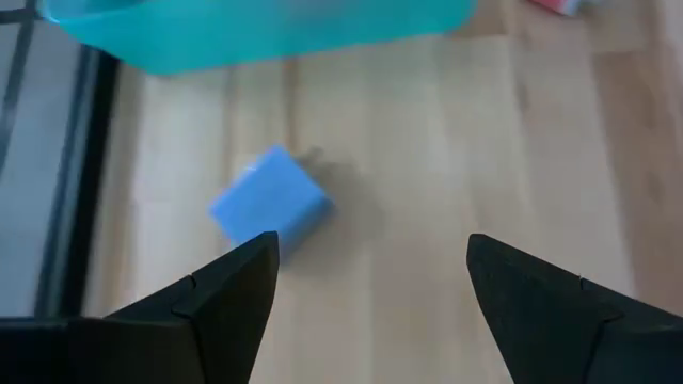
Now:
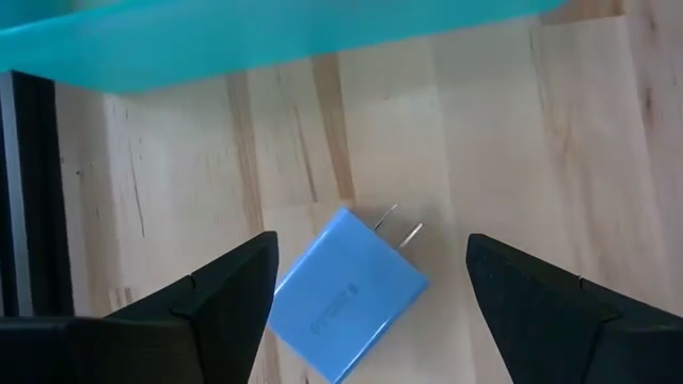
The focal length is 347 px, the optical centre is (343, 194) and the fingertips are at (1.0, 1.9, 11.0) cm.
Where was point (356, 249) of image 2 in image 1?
[284, 174]
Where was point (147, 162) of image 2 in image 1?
[166, 122]
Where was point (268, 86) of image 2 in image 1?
[252, 78]
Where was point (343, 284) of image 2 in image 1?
[269, 194]
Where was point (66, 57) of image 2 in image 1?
[131, 38]
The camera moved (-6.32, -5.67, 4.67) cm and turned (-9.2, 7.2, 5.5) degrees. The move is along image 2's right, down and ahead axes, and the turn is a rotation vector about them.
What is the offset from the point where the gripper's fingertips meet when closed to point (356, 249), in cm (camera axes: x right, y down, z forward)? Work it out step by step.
Match in image 1: (284, 174)
Lens distortion: small
With the camera's turn undone = (284, 174) rotated by (9.2, -7.2, -5.5) degrees = (232, 124)
Parallax in y = 124 - 249 = -125 px
Pixels from centre = 124 - 194 = -70 px
Depth = (focal length · move down - pixels from centre · move ahead) / parallax = (347 · (-5.67) - (-70) · 4.67) / (-125) = (-1967.49 - (-326.9)) / (-125) = -1640.59 / (-125) = 13.1 cm
Right of the camera = (x - centre x) · depth / focal length = (356 - 343) · 13.1 / 347 = 0.5 cm
Down from the camera = (y - centre y) · depth / focal length = (249 - 194) · 13.1 / 347 = 2.1 cm
From the fingertips = (right, down, depth) - fingertips = (0.5, 2.1, 13.1) - (1.0, 1.9, 11.0) = (-0.5, 0.2, 2.1) cm
Between the fingers? no
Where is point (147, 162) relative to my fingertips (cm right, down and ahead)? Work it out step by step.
Match in image 1: (166, 122)
Lens distortion: small
With the camera's turn undone = (166, 122) rotated by (9.2, -7.2, -5.5) degrees = (87, 75)
Parallax in y = 75 - 162 = -87 px
Pixels from centre = 75 - 194 = -119 px
Depth = (focal length · move down - pixels from centre · move ahead) / parallax = (347 · (-5.67) - (-119) · 4.67) / (-87) = (-1967.49 - (-555.73)) / (-87) = -1411.76 / (-87) = 16.2 cm
Right of the camera = (x - centre x) · depth / focal length = (147 - 343) · 16.2 / 347 = -9.2 cm
Down from the camera = (y - centre y) · depth / focal length = (162 - 194) · 16.2 / 347 = -1.5 cm
From the fingertips = (right, down, depth) - fingertips = (-9.2, -1.5, 16.2) - (1.0, 1.9, 11.0) = (-10.2, -3.4, 5.2) cm
Between the fingers? no
